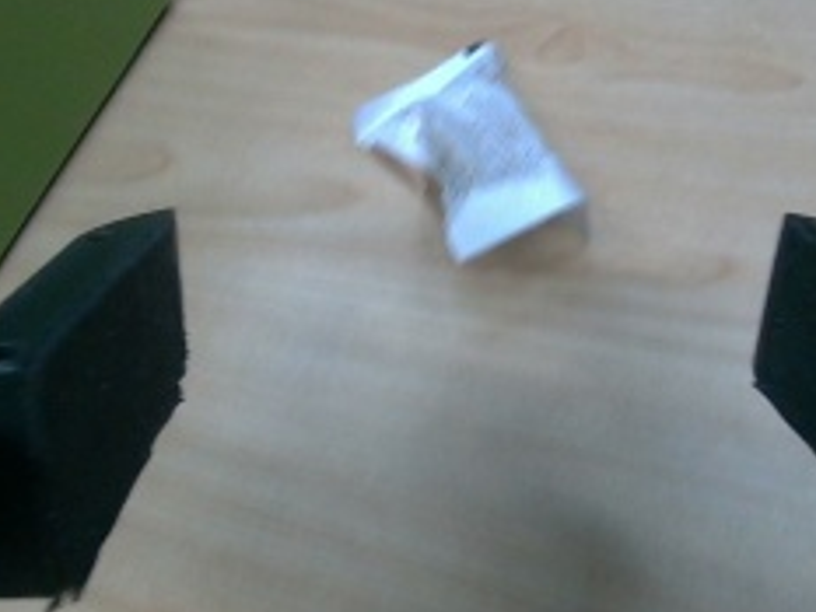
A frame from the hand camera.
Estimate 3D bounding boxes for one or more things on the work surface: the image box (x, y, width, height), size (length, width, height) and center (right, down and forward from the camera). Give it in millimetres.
- white wrapped candy: [354, 42, 231, 220]; [62, 40, 22]; [15, -36, 169] mm

